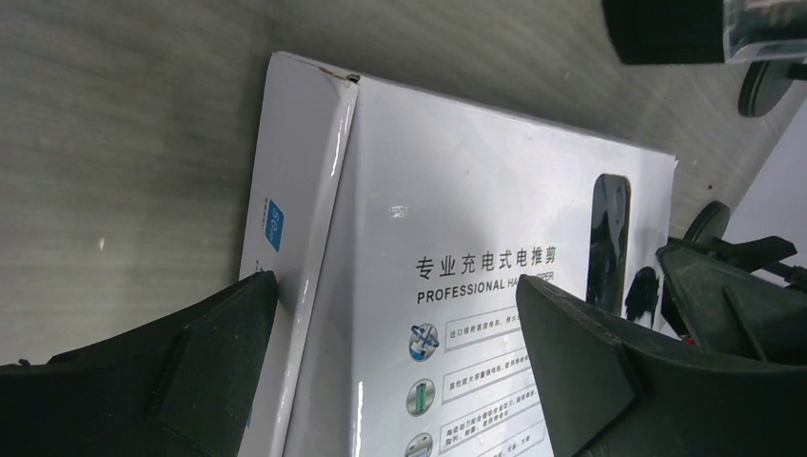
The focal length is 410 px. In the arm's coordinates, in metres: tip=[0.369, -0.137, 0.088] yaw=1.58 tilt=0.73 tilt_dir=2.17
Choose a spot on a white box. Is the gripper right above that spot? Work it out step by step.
White box: pixel (438, 185)
Where the gripper would land: (394, 280)
Offset right in the image ≈ 0.015 m
Offset up in the image ≈ 0.036 m
Image right, in the arm's axes = (cos(yaw), sin(yaw)) = (cos(1.58), sin(1.58)) = (-0.009, 1.000)
Image up, in the arm's axes = (-sin(yaw), cos(yaw)) = (-1.000, -0.009)
Move = offset right × image right + offset up × image up = 0.015 × (-0.009, 1.000) + 0.036 × (-1.000, -0.009) = (-0.036, 0.015) m
New position = tip + move = (0.369, -0.137) + (-0.036, 0.015) = (0.333, -0.122) m
Distance to move = √((-0.036)² + 0.015²) = 0.039 m
Lined up (within 0.02 m)? 0.039 ≥ 0.02, so no
